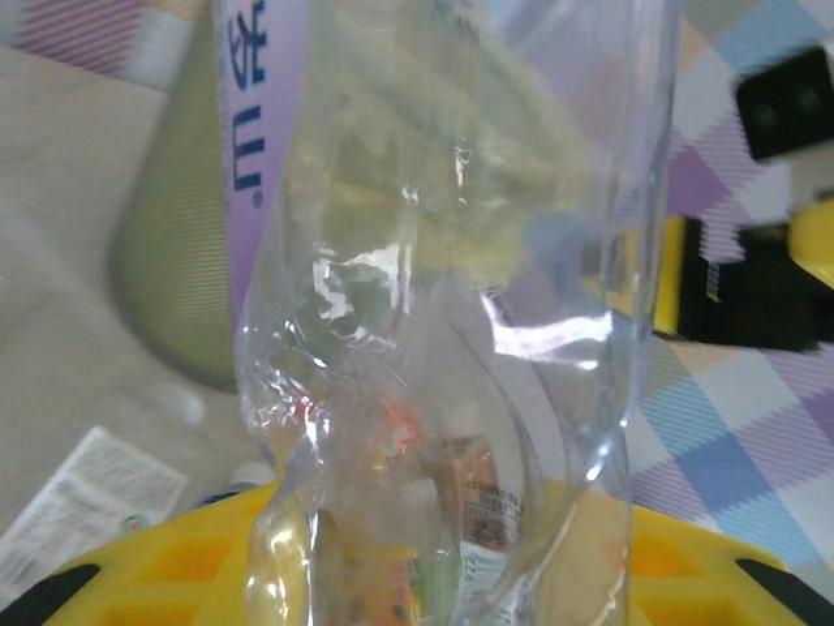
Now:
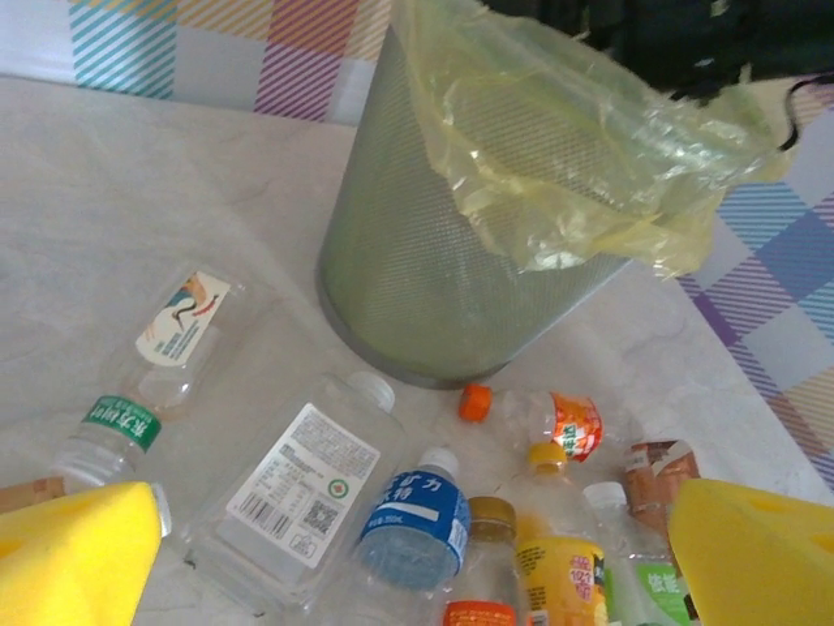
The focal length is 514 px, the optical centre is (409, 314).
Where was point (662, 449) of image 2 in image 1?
[466, 444]
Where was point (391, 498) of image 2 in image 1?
hidden
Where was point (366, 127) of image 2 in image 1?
[178, 103]
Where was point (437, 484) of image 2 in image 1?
hidden
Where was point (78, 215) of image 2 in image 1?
out of view
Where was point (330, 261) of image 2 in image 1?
[125, 251]
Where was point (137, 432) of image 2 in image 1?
out of view
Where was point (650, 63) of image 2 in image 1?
moved
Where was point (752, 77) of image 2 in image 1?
moved
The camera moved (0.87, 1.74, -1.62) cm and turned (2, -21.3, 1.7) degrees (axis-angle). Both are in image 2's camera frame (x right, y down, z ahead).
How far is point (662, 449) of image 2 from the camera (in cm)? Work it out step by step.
Same point in image 1: (466, 444)
Lens distortion: small
Corrected for the turn = (466, 444) rotated by (-2, 21.3, -1.7) degrees = (685, 476)
Shift in y = 476 − 449 = 27 px
Pixels from centre = 476 − 314 = 162 px
Depth = (focal length × move down − pixels from centre × move ahead) / shift = (514 × 1.74 − 162 × (-1.62)) / 27 = (894.36 − (-262.44)) / 27 = 1156.8 / 27 = 42.8 cm
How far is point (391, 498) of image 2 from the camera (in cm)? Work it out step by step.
Same point in image 1: hidden, so can't triangulate
Depth ≈ 32.9 cm
